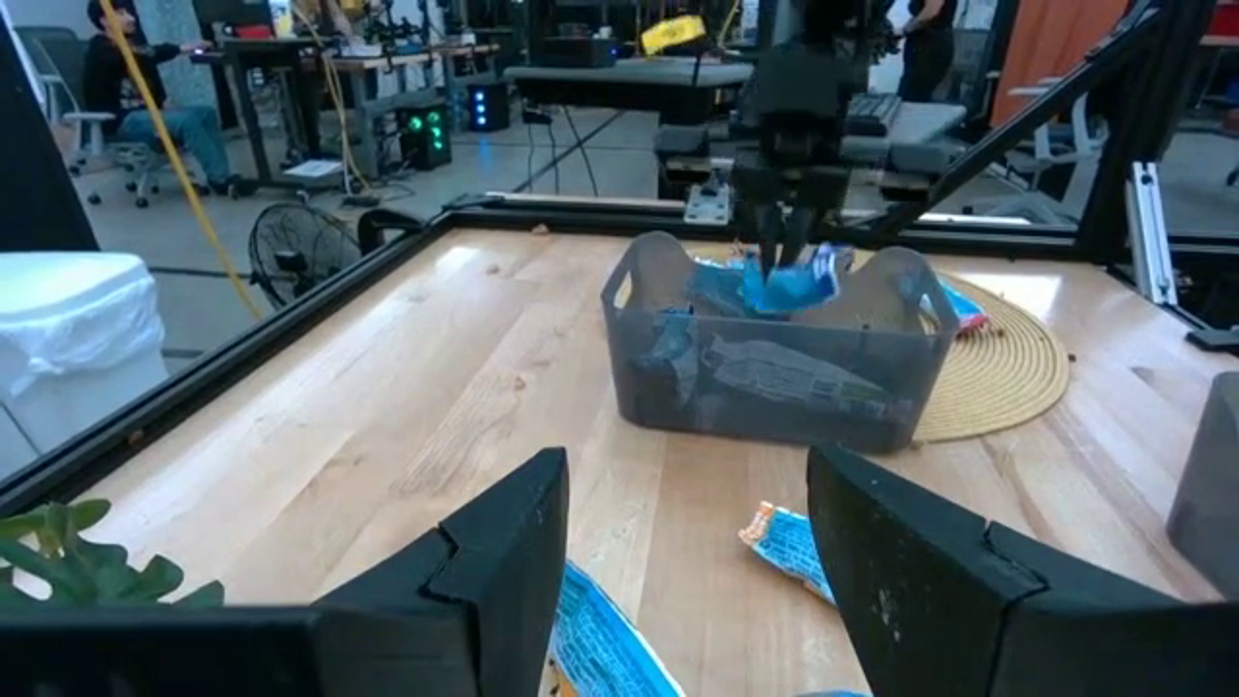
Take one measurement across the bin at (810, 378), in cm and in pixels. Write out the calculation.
True span ≈ 18.3 cm
Edge pixels: (608, 332), (946, 354)
Span in pixels = sqrt((946 - 608)^2 + (354 - 332)^2) = 339 px
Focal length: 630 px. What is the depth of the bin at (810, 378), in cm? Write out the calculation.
Distance = focal length * true span / span in pixels = 630 * 18.3 / 339 = 34.0 cm
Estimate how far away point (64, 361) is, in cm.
123.3
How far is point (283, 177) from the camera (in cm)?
390.9
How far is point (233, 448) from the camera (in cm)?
37.4
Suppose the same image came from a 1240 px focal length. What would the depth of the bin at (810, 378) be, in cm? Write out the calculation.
Distance = focal length * true span / span in pixels = 1240 * 18.3 / 339 = 66.9 cm
